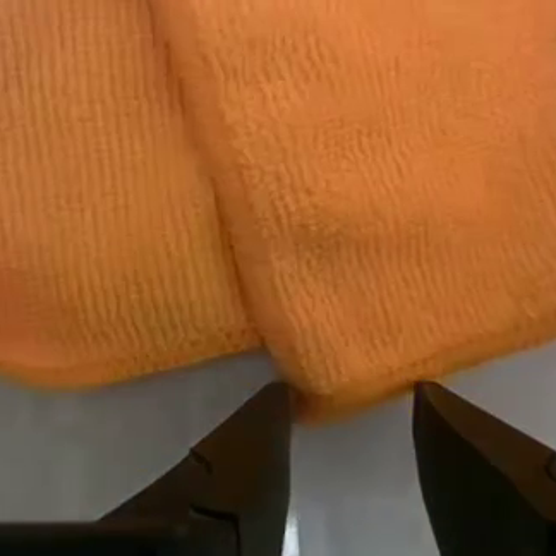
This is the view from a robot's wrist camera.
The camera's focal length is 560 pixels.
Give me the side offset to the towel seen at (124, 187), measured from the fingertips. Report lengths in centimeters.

Left 4.3 cm.

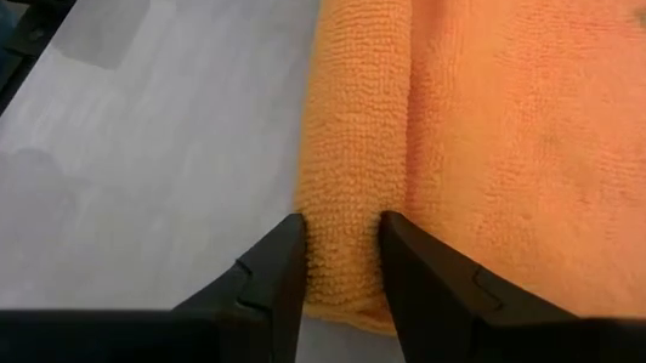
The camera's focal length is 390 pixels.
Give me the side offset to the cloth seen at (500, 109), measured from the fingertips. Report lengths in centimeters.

Right 4.5 cm.

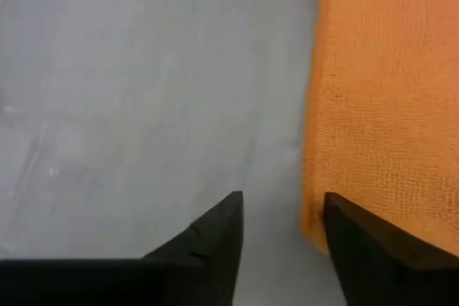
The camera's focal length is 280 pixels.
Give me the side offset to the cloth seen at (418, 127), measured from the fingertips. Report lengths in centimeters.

Right 5.8 cm.

